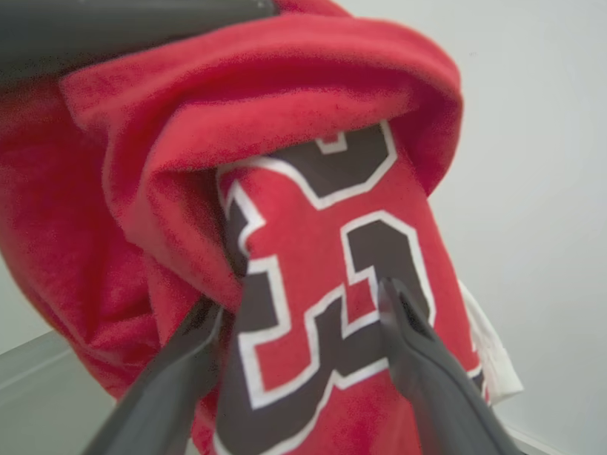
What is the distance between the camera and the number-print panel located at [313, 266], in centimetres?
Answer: Roughly 9.6 centimetres from the viewpoint.
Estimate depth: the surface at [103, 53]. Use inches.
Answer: The depth is 3.5 inches.
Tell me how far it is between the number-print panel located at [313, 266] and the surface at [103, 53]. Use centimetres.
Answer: About 7.1 centimetres, straight-line.
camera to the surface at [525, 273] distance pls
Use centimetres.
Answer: Looks like 49.1 centimetres.
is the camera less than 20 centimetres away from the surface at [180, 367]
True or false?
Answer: True.
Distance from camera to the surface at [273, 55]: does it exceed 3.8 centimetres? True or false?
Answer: True.
